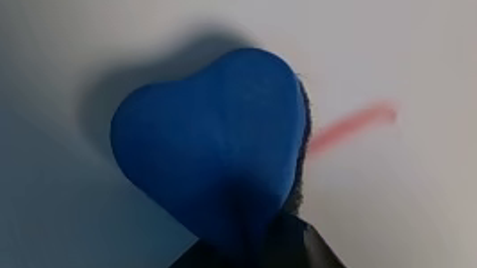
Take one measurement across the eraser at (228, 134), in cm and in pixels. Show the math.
Real size ~ 3.5 cm
Opposite edges: (165, 208), (287, 66)
Size in the image = sqrt((287 - 165)**2 + (208 - 66)**2) = 187 px
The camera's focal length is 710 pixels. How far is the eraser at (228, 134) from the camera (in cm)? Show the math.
Distance from the camera = focal length * real size / size in the image = 710 * 3.5 / 187 = 13.3 cm
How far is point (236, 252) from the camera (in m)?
0.127
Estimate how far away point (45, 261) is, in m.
0.164
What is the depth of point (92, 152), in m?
0.158
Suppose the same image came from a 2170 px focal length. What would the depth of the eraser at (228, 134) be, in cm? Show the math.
Distance from the camera = focal length * real size / size in the image = 2170 * 3.5 / 187 = 40.6 cm
